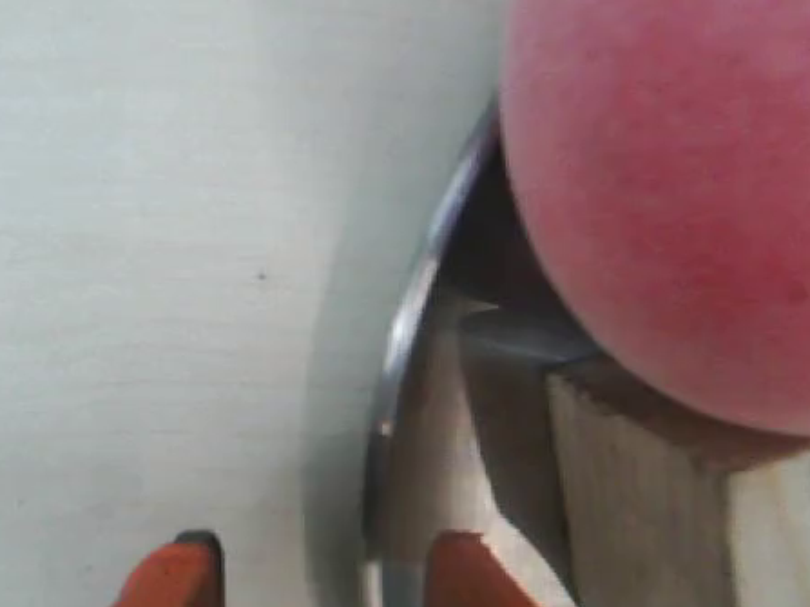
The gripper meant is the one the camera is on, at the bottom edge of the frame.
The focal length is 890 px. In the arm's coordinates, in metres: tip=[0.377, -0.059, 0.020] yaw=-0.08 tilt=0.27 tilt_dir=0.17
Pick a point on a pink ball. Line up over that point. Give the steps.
Pink ball: at (723, 165)
Going straight down, the gripper lands at: (278, 490)
Offset right in the image ≈ 0.030 m
Offset up in the image ≈ 0.058 m
Image right, in the arm's axes = (cos(yaw), sin(yaw)) = (cos(-0.08), sin(-0.08)) = (0.997, -0.080)
Image up, in the arm's axes = (-sin(yaw), cos(yaw)) = (0.080, 0.997)
Move = offset right × image right + offset up × image up = 0.030 × (0.997, -0.080) + 0.058 × (0.080, 0.997) = (0.035, 0.055) m
Goal = tip + move = (0.377, -0.059) + (0.035, 0.055) = (0.412, -0.004) m
Distance to move = √(0.035² + 0.055²) = 0.065 m
Lined up before moving (within 0.02 m)? 0.065 ≥ 0.02, so no
